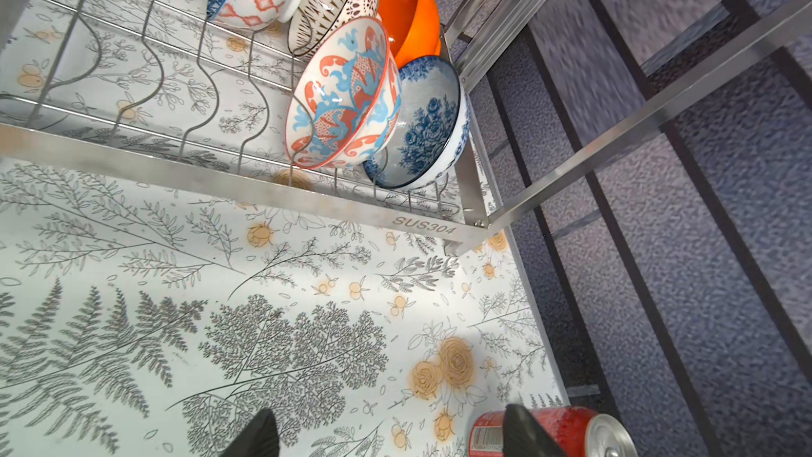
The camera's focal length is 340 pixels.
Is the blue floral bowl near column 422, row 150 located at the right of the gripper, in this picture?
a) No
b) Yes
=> b
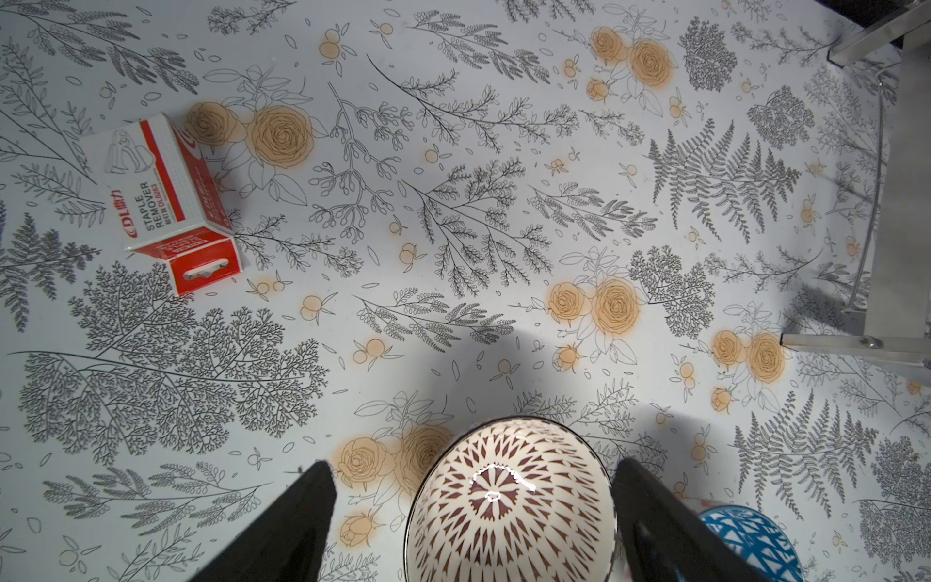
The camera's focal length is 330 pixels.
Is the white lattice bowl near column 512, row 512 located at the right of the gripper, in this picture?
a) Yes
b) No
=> a
